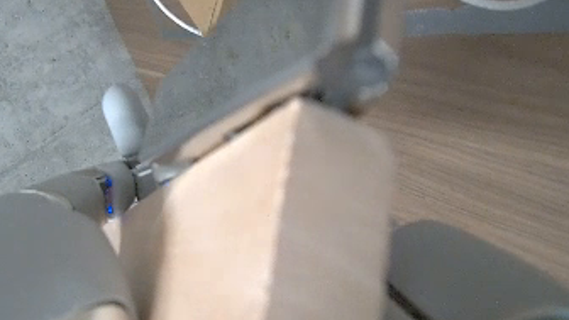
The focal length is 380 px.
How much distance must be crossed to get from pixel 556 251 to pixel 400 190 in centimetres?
12.8

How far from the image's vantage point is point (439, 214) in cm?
42.5

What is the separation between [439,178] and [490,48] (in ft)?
0.41

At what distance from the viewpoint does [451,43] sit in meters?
0.32

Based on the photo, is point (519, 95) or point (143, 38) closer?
point (519, 95)

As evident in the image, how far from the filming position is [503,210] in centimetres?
37.2

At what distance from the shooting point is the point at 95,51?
30.55 inches

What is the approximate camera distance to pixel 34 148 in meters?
0.72

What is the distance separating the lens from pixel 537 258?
1.230ft

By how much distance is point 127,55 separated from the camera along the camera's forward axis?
829 millimetres

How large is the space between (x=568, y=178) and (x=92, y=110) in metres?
0.79

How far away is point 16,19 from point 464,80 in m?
0.76

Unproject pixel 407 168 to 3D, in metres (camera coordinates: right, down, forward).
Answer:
(0.114, 0.010, 0.420)

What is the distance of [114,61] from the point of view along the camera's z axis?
81.0cm

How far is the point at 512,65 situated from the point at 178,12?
0.43 m

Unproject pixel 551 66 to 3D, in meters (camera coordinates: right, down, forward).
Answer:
(0.156, -0.051, 0.290)

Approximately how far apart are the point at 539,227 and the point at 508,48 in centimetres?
14.0

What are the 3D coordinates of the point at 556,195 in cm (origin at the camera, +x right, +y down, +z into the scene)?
(18.7, 2.6, 33.5)

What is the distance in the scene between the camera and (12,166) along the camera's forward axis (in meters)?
0.69
